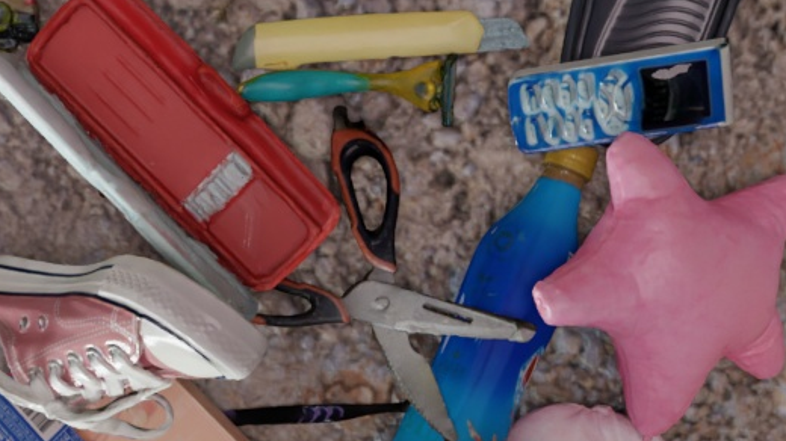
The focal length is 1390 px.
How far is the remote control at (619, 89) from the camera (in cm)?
79.6
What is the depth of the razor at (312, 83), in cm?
82.9
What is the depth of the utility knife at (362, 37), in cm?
83.0
